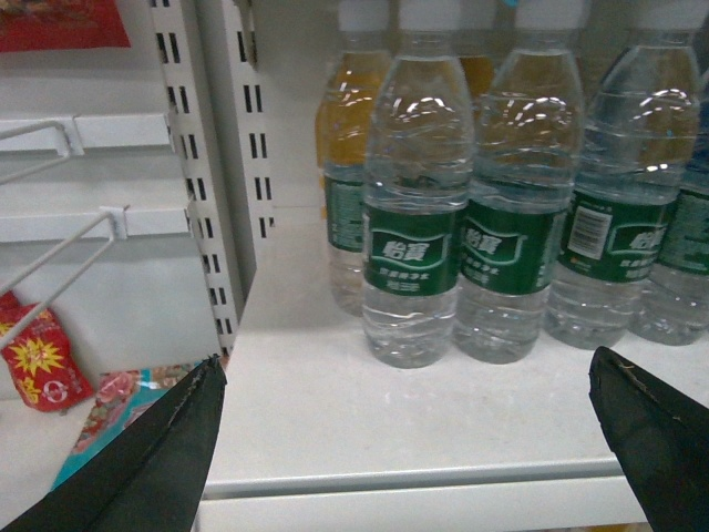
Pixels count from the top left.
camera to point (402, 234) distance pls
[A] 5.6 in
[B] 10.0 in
B
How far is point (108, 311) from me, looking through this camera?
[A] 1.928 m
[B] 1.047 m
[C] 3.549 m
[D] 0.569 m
D
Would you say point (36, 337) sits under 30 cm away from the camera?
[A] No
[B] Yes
A
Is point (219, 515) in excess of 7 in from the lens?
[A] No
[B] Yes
B
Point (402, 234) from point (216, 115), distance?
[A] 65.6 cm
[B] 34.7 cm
B
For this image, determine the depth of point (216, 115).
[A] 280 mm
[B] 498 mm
B
